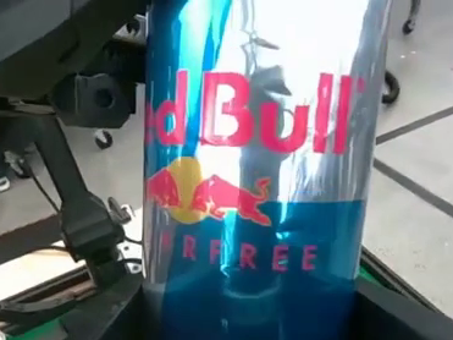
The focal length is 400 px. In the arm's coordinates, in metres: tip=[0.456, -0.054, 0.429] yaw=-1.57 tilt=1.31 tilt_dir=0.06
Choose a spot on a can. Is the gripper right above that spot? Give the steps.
Can: pixel (266, 66)
Where the gripper would land: (239, 289)
Gap right in the image ≈ 0.013 m
Gap up in the image ≈ -0.001 m
Image right, in the arm's axes = (cos(yaw), sin(yaw)) = (cos(-1.57), sin(-1.57)) = (0.001, -1.000)
Image up, in the arm's axes = (-sin(yaw), cos(yaw)) = (1.000, 0.001)
Move = gap right · image right + gap up · image up = 0.013 · (0.001, -1.000) + (-0.001) · (1.000, 0.001) = (-0.001, -0.013) m
Goal = tip + move = (0.456, -0.054) + (-0.001, -0.013) = (0.455, -0.067) m
Length of the move = √((-0.001)² + (-0.013)²) = 0.013 m
Lined up (within 0.02 m)? 0.013 < 0.02, so yes
